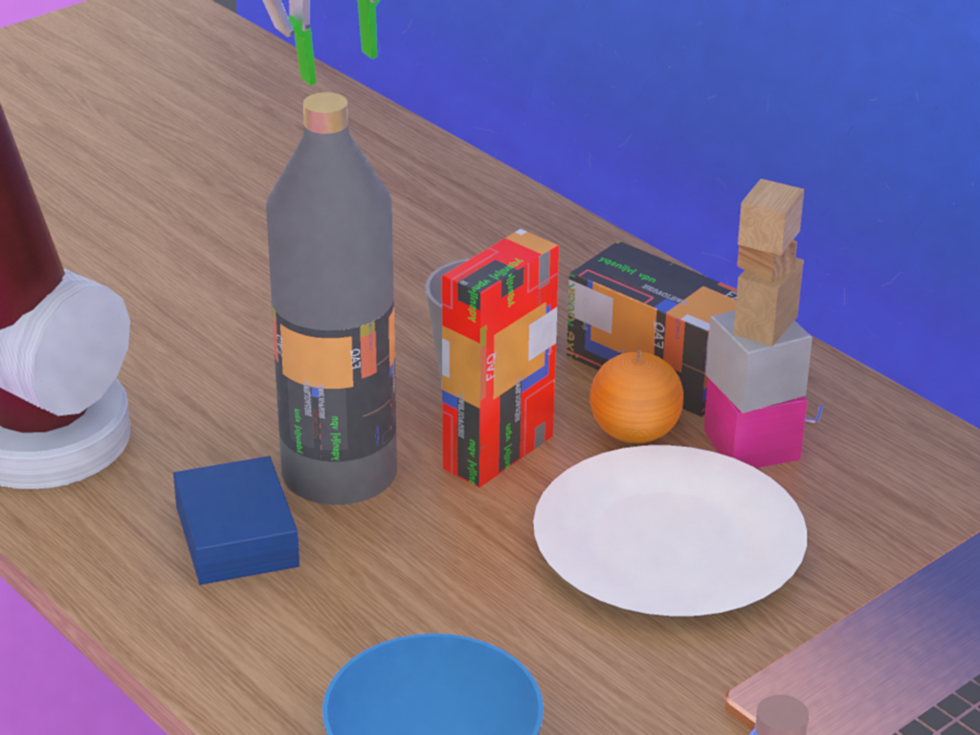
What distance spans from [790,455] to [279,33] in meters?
1.020

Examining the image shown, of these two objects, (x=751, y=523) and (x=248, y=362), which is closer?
(x=751, y=523)

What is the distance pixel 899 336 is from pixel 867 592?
39.3 centimetres

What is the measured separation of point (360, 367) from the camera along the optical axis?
1.537 m

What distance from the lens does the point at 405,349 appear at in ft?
5.817

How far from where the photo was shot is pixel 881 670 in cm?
143.9

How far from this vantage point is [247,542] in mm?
1514

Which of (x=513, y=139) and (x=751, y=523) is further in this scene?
(x=513, y=139)

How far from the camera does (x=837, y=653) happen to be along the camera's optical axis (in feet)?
4.766

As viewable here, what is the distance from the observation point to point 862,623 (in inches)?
58.18

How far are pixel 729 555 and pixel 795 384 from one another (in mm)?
148

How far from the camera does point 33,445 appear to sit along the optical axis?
160.0 centimetres

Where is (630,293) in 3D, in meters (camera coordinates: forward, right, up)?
(1.695, 0.110, 0.058)

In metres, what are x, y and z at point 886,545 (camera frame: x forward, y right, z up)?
(1.568, 0.288, -0.129)

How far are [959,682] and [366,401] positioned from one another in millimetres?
459

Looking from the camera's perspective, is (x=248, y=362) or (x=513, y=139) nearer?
(x=248, y=362)

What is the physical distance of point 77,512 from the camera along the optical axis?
1.591 m

